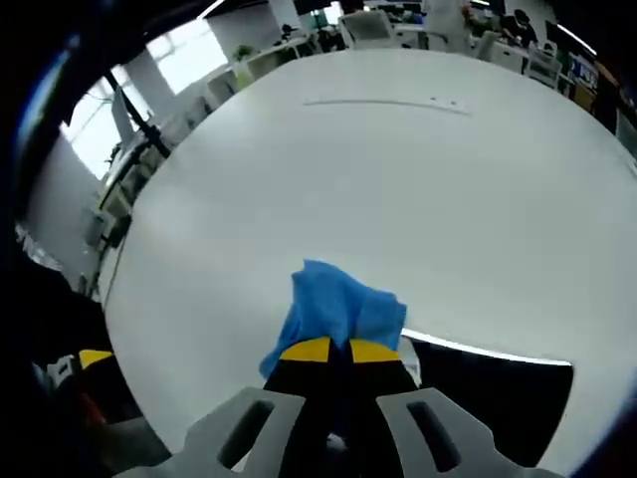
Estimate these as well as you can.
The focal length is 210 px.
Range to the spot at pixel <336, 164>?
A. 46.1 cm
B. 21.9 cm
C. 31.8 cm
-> B
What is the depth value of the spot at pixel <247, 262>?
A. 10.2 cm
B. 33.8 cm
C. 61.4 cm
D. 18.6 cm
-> D
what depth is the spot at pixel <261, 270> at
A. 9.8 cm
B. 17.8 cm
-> B
